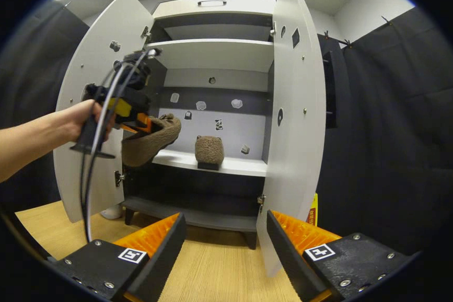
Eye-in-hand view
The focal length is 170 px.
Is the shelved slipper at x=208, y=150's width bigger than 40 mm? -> Yep.
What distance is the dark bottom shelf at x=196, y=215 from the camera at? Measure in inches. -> Approximately 18.1 in.
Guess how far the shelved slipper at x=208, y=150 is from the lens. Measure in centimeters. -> Approximately 39.5 cm.
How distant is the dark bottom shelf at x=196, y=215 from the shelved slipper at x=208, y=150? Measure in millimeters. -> Approximately 254 mm.
